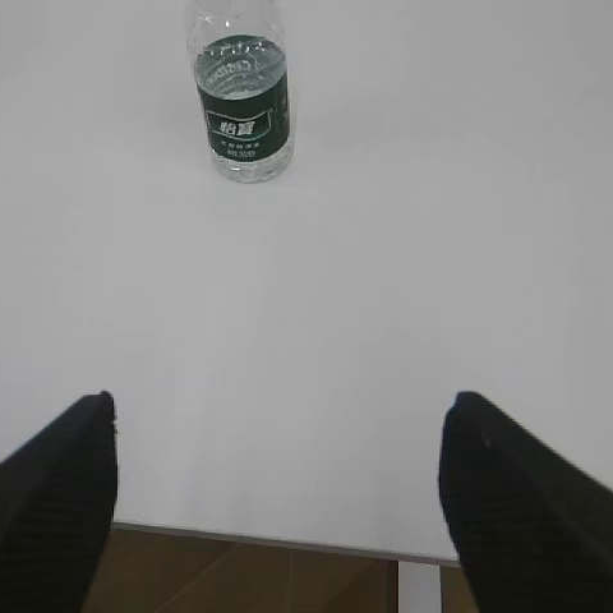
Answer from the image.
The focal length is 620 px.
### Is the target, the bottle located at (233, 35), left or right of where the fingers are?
left

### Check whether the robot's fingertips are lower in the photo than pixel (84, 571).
no

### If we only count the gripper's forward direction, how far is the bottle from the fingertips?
28.3 centimeters

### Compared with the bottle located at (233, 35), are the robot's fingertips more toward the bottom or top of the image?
bottom

